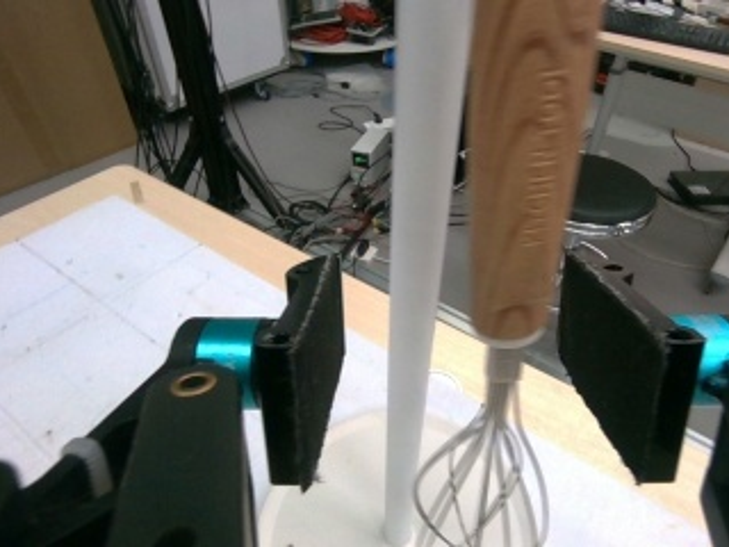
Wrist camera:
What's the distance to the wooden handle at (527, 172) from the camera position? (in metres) ~0.100 metres
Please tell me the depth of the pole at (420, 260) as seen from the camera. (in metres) ~0.165 metres
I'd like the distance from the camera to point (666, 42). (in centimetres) ~124.6 centimetres
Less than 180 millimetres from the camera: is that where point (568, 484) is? Nope
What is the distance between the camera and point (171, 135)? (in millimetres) ~2014 millimetres
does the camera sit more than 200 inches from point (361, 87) Nope
